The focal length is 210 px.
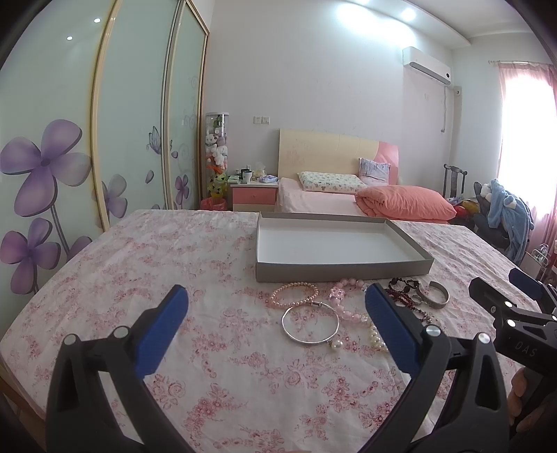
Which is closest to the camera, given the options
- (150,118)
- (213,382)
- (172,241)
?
(213,382)

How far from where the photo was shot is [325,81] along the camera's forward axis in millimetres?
1965

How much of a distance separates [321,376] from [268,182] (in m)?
2.049

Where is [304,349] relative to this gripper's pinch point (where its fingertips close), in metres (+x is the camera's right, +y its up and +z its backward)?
(0.030, -0.098, -0.074)

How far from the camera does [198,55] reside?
5.127 feet

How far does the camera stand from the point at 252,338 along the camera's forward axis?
0.217m

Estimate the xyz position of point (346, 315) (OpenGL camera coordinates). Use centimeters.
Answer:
(8.7, -11.2, -24.6)

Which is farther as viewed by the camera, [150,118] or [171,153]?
[171,153]

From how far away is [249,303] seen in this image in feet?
0.880

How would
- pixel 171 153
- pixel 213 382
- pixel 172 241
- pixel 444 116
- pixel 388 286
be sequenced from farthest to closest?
pixel 444 116 → pixel 171 153 → pixel 172 241 → pixel 388 286 → pixel 213 382

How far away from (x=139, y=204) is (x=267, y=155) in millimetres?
1528

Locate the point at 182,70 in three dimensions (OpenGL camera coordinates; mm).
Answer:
(-818, 1348, -1342)

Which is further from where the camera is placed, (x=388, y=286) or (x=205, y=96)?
(x=205, y=96)

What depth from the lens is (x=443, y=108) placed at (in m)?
2.055

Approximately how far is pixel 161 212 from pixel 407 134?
2.880 m

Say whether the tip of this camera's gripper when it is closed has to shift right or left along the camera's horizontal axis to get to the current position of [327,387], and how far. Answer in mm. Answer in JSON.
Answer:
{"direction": "right", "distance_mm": 48}

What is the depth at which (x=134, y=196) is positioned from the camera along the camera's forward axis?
3.501 ft

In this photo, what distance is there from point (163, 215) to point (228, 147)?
1903mm

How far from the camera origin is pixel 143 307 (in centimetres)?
23.2

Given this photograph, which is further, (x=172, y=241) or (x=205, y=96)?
(x=205, y=96)

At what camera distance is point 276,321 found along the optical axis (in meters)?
0.242

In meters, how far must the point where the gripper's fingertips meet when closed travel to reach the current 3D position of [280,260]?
0.237

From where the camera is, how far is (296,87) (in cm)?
199.4

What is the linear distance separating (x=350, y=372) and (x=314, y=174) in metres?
2.130

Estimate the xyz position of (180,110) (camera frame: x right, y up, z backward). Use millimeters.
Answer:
(-836, 1006, -1509)

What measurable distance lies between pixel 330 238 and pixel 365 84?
2486mm

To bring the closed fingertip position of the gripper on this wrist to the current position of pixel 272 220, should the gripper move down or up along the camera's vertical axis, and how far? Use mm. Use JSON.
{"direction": "up", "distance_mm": 51}
